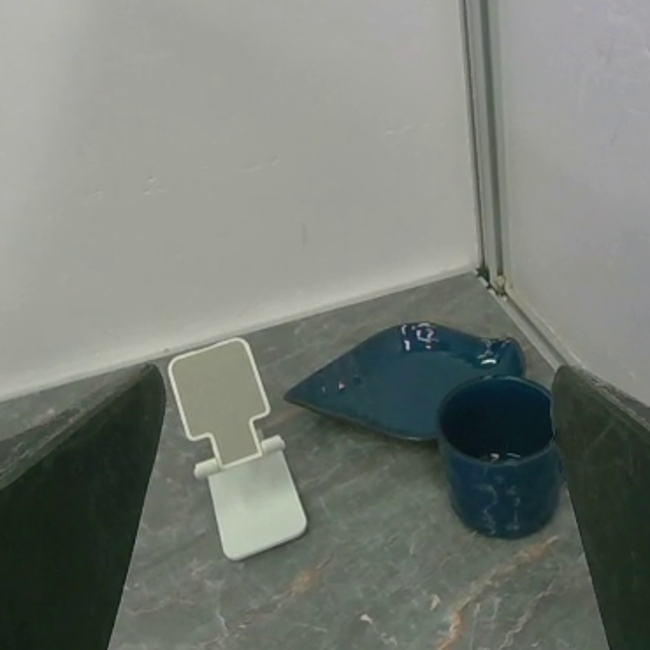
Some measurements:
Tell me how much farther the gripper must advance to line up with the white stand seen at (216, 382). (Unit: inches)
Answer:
Approximately 8.1 inches
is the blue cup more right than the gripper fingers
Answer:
Yes
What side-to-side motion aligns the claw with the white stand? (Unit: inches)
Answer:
Left by 4.3 inches
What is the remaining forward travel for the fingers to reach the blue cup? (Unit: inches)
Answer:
Approximately 7.2 inches
